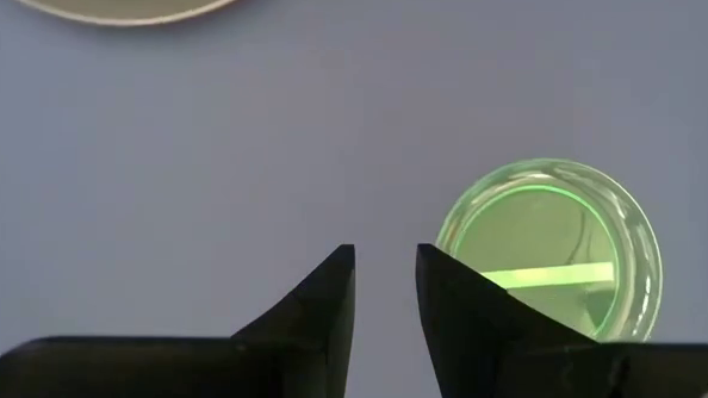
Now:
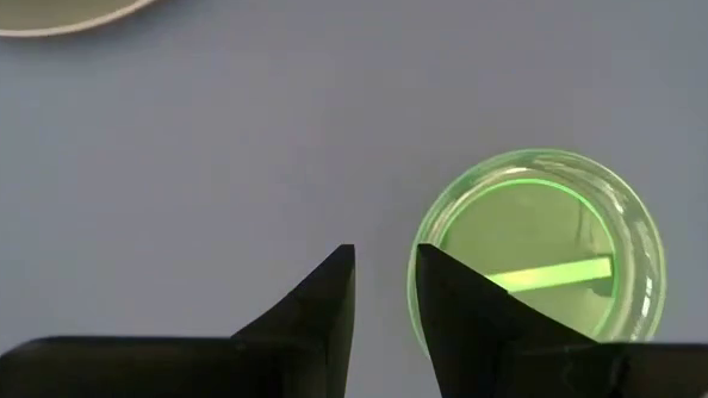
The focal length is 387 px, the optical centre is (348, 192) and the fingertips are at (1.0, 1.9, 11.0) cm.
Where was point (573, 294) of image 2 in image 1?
[575, 294]
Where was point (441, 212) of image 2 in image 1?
[458, 216]
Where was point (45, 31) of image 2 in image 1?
[139, 21]
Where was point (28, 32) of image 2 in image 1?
[120, 21]
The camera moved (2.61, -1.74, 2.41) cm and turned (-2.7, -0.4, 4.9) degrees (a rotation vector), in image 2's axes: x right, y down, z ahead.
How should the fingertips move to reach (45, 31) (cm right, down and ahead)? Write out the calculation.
Same point in image 1: (139, 21)
Lens distortion: small
Corrected for the turn = (139, 21) rotated by (2.7, 0.4, -4.9) degrees = (123, 18)
Shift in x = 123 - 45 = 78 px
Pixels from centre = 123 - 348 = -225 px
Depth = (focal length * move right - pixels from centre * move ahead) / shift = (387 * 2.61 - (-225) * 2.41) / 78 = (1010.07 - (-542.25)) / 78 = 1552.32 / 78 = 19.9 cm
Right of the camera: about -15.8 cm
Down from the camera: about -8.4 cm
From the fingertips = (right, down, depth) - fingertips = (-15.8, -8.4, 19.9) - (1.0, 1.9, 11.0) = (-16.8, -10.3, 8.9) cm
If I closed now, would that point be between the fingertips? no
